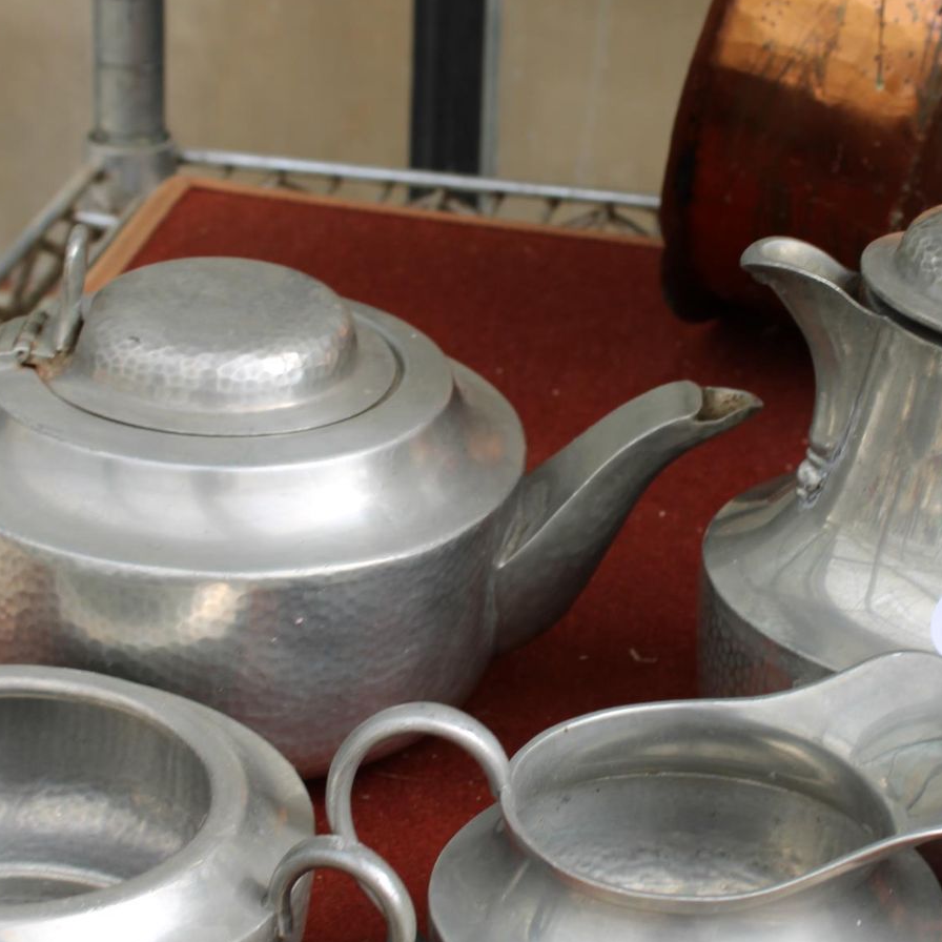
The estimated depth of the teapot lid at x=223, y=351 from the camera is 74.0 cm.
